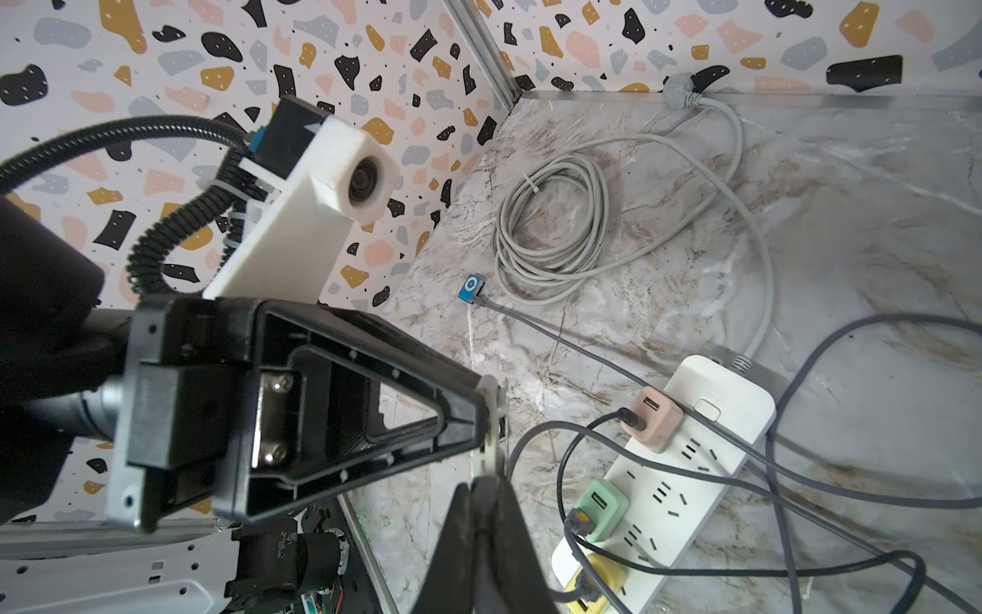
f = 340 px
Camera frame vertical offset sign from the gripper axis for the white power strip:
down
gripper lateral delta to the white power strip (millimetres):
right 154
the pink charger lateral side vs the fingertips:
right
